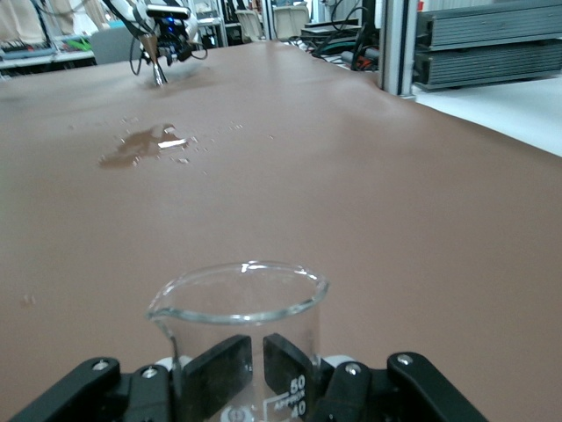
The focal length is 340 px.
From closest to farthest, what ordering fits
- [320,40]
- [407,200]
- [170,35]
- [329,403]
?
1. [329,403]
2. [407,200]
3. [170,35]
4. [320,40]

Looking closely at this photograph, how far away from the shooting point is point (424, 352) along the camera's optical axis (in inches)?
6.83

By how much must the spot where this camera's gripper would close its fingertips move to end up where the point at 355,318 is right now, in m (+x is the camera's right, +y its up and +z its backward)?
(0.052, -0.001, -0.032)

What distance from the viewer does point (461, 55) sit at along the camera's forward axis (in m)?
0.586

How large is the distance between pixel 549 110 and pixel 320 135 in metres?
0.329

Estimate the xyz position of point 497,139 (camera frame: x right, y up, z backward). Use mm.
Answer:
(243, 83, -381)

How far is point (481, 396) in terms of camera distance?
0.152m

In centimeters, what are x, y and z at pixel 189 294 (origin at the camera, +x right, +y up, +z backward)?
(-4.8, -4.2, -17.3)

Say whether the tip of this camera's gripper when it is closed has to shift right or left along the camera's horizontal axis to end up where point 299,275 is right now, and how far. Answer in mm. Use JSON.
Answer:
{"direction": "right", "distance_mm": 20}

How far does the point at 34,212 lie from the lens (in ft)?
1.156

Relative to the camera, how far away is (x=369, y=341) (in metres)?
0.182

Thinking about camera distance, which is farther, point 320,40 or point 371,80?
point 320,40

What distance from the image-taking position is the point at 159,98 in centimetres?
74.4

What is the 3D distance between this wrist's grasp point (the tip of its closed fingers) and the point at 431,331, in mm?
93

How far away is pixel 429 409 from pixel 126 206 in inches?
12.93

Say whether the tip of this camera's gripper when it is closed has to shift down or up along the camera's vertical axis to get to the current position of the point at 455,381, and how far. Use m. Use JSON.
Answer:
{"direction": "down", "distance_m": 0.020}

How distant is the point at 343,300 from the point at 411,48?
44.9 cm

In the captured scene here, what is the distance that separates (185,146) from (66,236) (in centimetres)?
20.9

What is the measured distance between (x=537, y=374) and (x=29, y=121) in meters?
0.879

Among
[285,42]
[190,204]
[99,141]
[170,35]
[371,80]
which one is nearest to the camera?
[190,204]

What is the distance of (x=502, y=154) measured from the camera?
34.9 cm

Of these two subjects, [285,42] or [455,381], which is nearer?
[455,381]

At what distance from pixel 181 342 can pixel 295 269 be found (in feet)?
0.359

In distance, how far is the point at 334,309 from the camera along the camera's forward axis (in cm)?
20.3

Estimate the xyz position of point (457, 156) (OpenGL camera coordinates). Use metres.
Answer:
(0.183, 0.058, -0.354)

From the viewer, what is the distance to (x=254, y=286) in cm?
17.7
